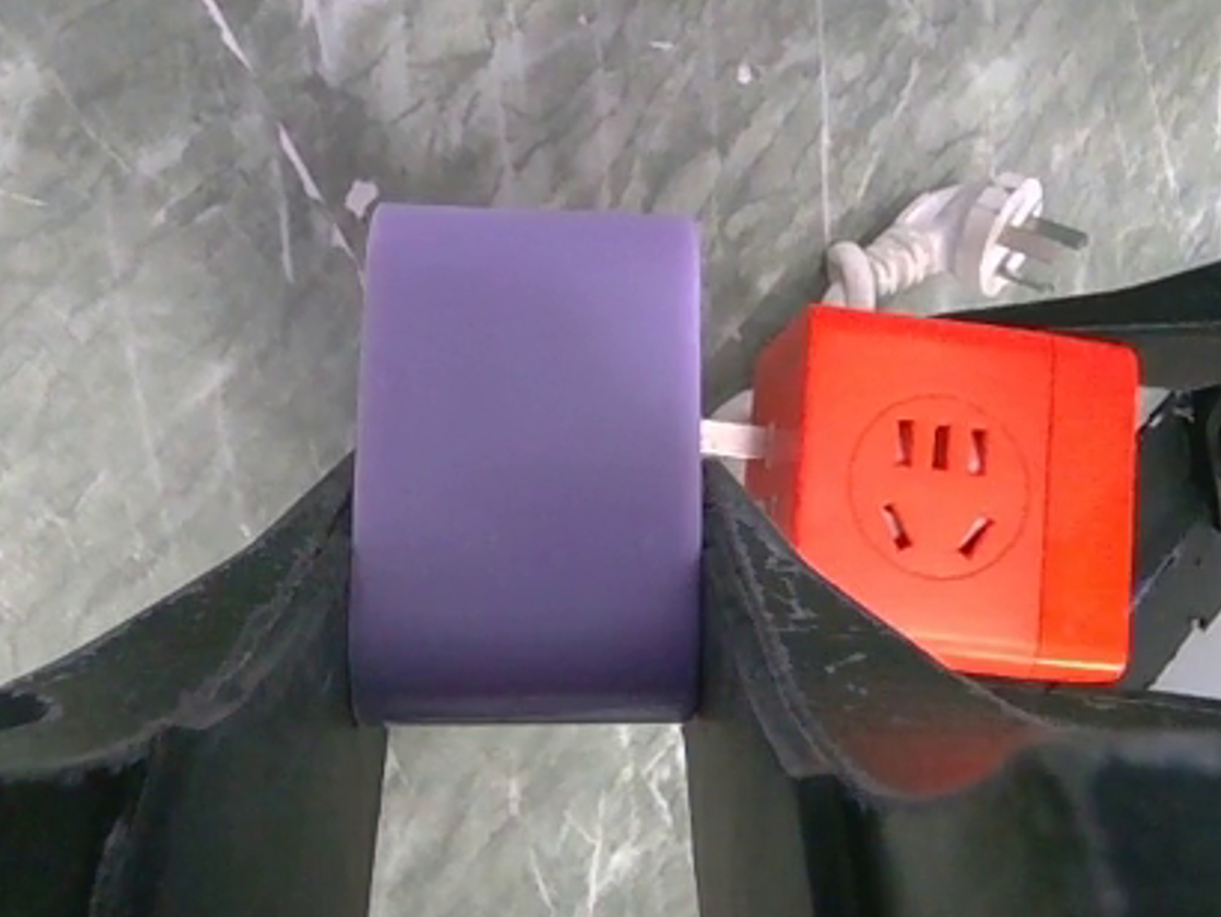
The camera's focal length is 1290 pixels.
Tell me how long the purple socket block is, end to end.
Approximately 46 millimetres.
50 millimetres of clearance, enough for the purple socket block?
Yes
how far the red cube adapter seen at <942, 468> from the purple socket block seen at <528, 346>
119 millimetres or so.
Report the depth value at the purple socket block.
Approximately 118 millimetres.
